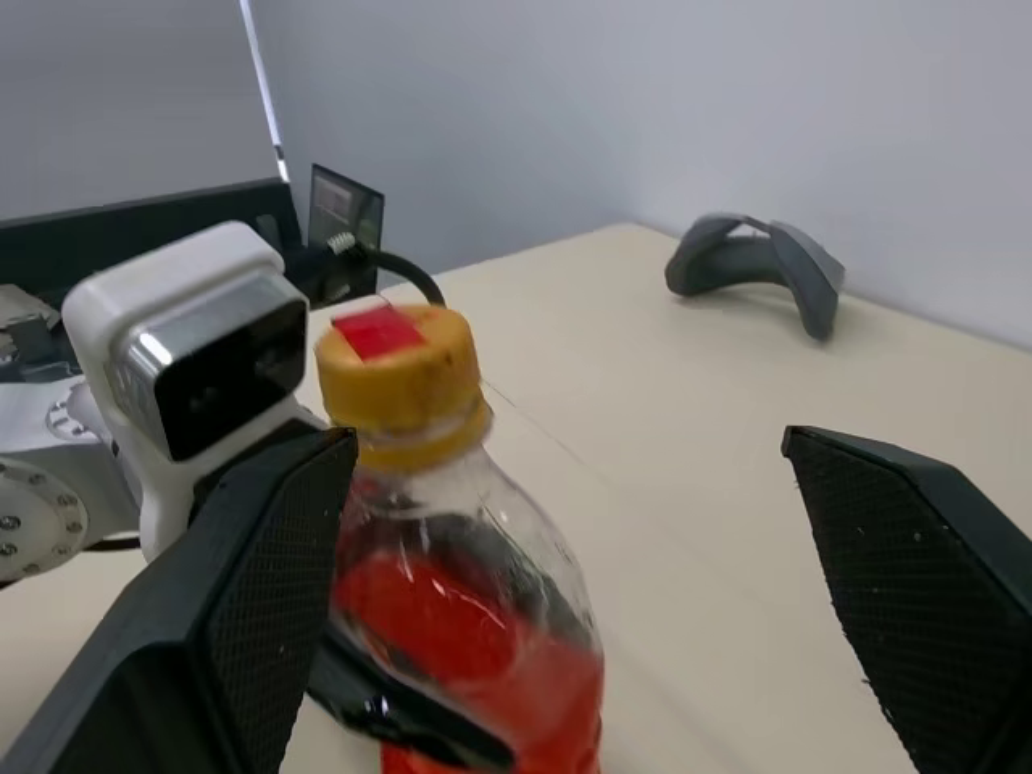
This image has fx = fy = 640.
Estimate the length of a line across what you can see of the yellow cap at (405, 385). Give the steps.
Actual size ≈ 3.6 cm
Opposite edges: (324, 405), (478, 369)
Size in pixels = √((478 − 324)² + (405 − 369)²) = 158 px
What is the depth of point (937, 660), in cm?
6.8
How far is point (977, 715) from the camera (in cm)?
6.2
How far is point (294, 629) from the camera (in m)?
0.075
